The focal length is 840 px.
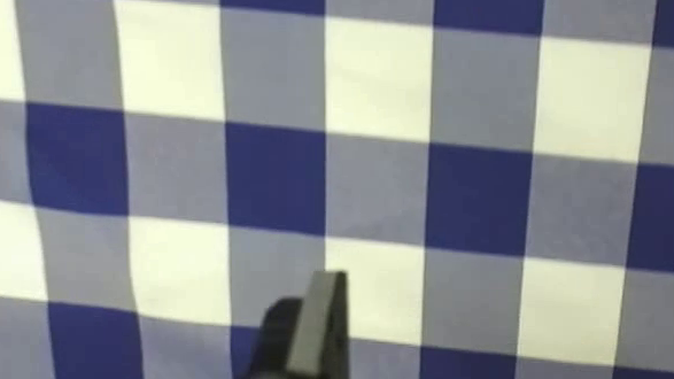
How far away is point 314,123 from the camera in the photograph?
1.079 ft

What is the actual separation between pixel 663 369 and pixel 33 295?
0.267 m

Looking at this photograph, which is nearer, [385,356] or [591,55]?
[591,55]

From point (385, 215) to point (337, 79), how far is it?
0.186 ft

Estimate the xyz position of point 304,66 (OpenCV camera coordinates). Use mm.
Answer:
(-12, -47, 323)

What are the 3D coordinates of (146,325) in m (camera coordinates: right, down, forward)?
(-0.081, 0.058, 0.368)

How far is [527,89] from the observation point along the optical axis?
1.019ft

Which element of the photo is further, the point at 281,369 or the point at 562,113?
the point at 562,113

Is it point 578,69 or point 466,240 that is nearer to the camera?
point 578,69

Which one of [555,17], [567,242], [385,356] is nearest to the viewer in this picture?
[555,17]

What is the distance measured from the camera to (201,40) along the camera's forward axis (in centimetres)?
32.6

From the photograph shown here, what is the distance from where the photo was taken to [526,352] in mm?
343

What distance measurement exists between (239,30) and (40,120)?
3.53 inches

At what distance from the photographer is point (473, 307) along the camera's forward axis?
1.118 feet

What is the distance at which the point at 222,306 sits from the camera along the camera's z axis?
1.179 feet

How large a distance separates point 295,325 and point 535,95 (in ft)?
0.655

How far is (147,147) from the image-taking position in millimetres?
343

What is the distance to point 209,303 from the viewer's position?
0.360 metres

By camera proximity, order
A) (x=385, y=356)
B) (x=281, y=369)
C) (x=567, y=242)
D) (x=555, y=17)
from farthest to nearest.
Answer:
1. (x=385, y=356)
2. (x=567, y=242)
3. (x=555, y=17)
4. (x=281, y=369)

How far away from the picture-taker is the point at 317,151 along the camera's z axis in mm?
332

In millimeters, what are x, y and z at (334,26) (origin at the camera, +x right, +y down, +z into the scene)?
(0, -60, 316)

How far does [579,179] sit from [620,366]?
0.273 ft

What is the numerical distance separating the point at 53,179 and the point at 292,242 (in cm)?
10.0
